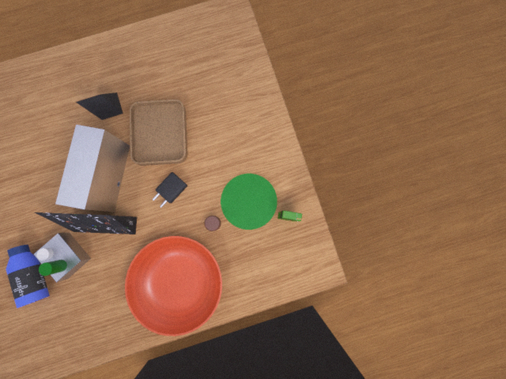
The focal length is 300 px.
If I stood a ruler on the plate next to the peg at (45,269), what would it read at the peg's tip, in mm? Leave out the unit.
38
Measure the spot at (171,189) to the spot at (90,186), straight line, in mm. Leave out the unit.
131
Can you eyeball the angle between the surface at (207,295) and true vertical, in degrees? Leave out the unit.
57
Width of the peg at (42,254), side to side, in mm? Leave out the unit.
20
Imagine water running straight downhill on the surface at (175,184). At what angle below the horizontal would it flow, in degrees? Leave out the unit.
0
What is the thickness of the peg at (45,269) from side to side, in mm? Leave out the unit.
21
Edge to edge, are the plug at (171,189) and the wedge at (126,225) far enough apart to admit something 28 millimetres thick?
Yes
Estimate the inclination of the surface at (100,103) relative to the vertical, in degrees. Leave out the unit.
0
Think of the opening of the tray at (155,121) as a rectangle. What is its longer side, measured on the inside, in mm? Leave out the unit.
113
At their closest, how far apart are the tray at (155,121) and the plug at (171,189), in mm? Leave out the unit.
17
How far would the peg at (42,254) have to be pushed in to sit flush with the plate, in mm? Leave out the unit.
11
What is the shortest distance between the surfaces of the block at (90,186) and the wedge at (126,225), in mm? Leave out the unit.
7
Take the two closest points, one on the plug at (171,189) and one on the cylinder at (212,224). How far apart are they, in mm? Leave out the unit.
68
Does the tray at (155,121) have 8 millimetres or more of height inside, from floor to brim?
Yes
